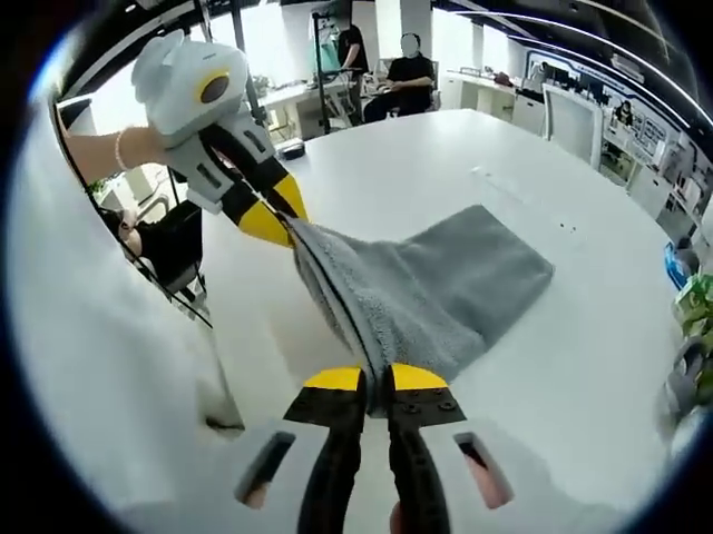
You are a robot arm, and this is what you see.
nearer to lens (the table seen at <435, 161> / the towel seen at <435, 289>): The towel.
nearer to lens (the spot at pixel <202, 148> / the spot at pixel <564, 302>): The spot at pixel <202, 148>.
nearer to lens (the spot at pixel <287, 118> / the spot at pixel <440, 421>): The spot at pixel <440, 421>.
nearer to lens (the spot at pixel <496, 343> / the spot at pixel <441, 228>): The spot at pixel <496, 343>.
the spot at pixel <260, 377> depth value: 219 mm.
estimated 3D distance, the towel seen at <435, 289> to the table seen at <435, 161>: 365 mm.
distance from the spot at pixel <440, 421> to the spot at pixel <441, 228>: 304 mm.
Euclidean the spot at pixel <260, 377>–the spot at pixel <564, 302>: 405 mm.
